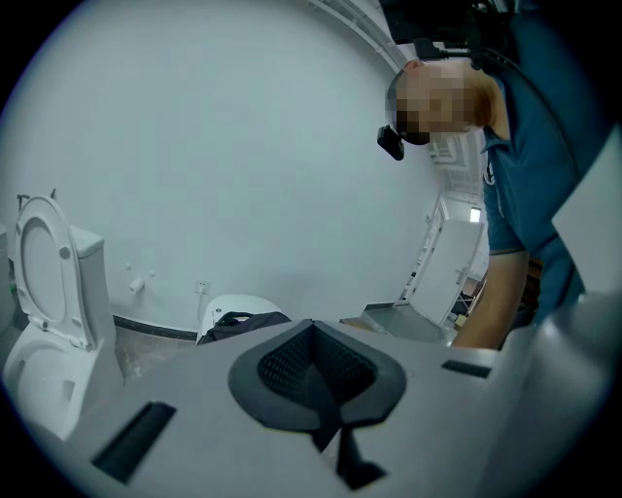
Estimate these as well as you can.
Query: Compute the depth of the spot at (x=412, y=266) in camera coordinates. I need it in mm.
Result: 2016 mm
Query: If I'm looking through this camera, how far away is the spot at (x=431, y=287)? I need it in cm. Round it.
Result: 234 cm
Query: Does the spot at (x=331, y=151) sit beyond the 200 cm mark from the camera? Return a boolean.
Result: False
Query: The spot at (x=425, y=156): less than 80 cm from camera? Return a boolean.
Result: False
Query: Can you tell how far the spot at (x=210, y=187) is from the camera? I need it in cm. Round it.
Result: 58 cm
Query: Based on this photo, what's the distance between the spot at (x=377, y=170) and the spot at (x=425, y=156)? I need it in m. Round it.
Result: 1.10 m
